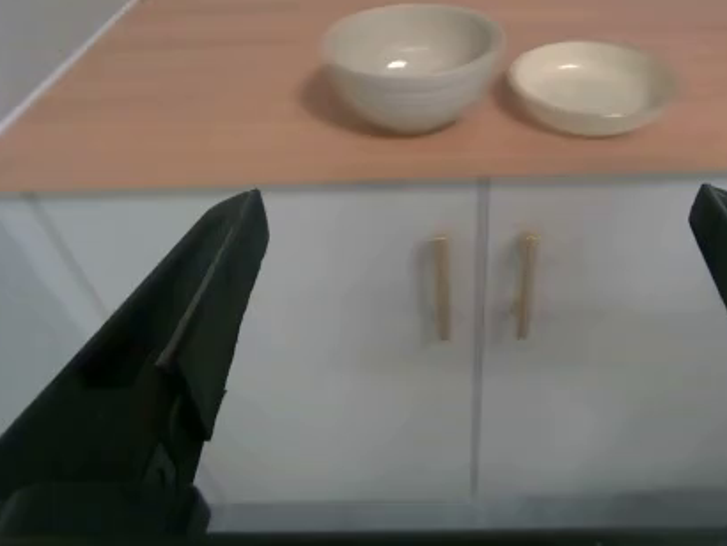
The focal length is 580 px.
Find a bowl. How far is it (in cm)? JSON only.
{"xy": [412, 55], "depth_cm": 50.7}
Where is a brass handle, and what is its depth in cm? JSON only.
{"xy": [531, 238], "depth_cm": 50.1}
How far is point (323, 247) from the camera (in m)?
0.504
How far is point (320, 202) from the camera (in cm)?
46.5
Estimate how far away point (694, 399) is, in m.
0.714
